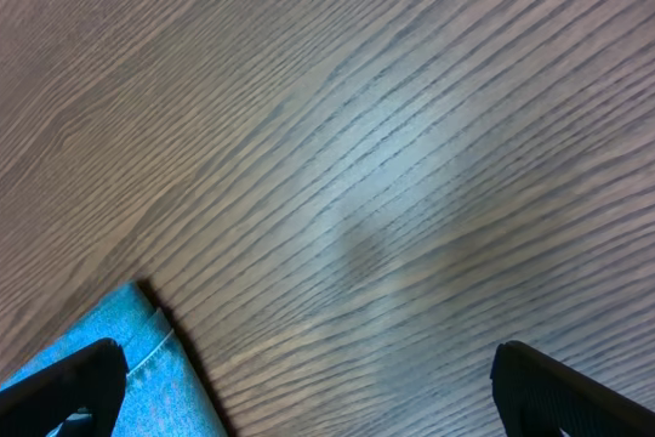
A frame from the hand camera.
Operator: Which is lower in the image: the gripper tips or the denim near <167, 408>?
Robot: In the image, the denim near <167, 408> appears lower than the gripper tips.
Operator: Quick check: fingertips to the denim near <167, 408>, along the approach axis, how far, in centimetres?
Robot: I'd say 12.2 cm.
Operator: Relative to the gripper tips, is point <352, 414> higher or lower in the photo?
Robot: Point <352, 414> is lower in the photo.
